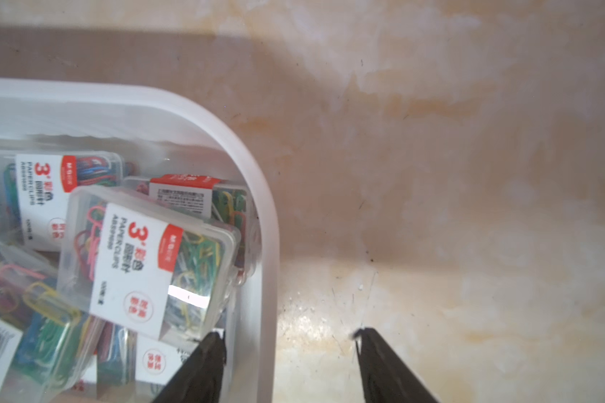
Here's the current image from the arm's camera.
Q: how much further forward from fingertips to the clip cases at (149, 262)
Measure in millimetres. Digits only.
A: 18
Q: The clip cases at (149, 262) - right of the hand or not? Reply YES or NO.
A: NO.
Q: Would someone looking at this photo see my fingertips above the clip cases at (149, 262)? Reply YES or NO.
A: NO.
